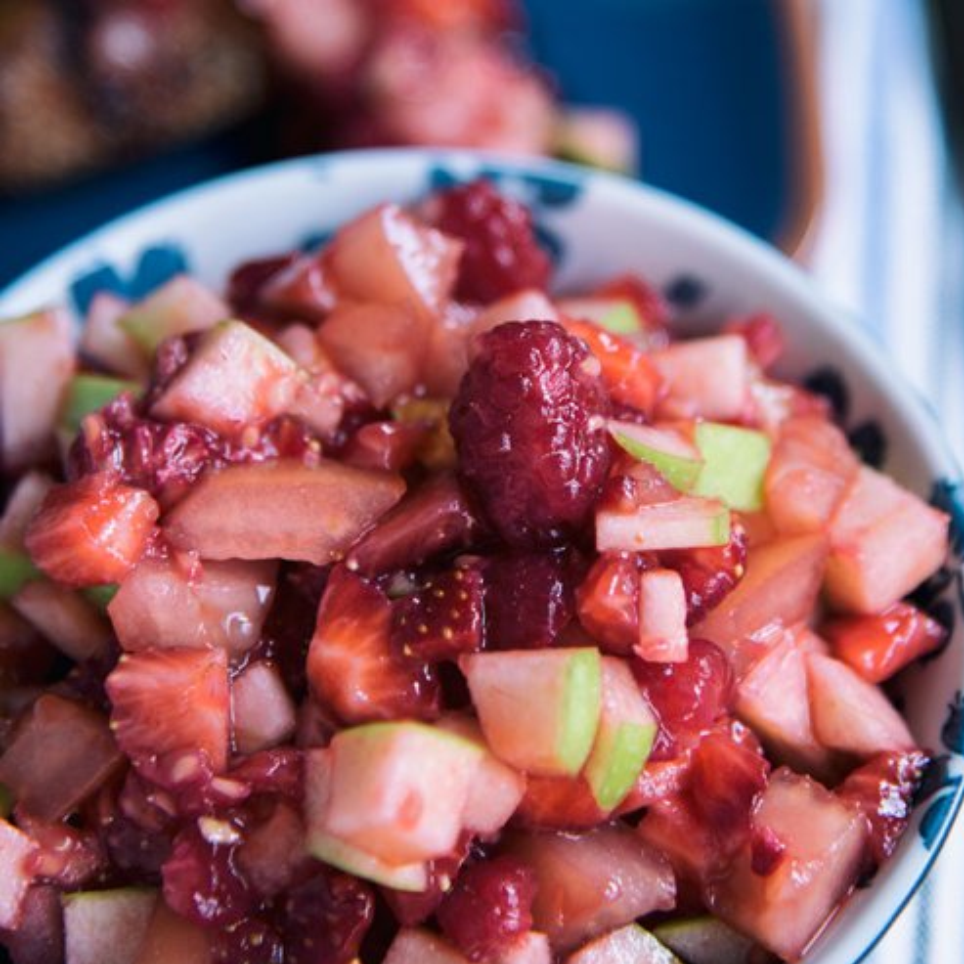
What distance separates the raspberry at x=532, y=431 from the camera? Use centimeters.
=> 19.2cm
How much depth separates the diced strawberry at x=362, y=656 from pixel x=22, y=356? Use centimeters.
=> 3.1cm
At what distance from the camera does the pink fruit chunk at x=280, y=511 appear? Use centimeters.
=> 19.9cm
Tell me the distance between the camera and pixel x=632, y=613. Use centimeters.
=> 19.0cm
What's the z-distance of pixel x=702, y=683 from the camera? Use centimeters.
=> 19.4cm
What is the direct line distance between pixel x=22, y=356 and the diced strawberry at x=362, y=656? Use centimeters.
=> 6.0cm
what depth is pixel x=294, y=788 at
Use centimeters.
=> 19.0cm
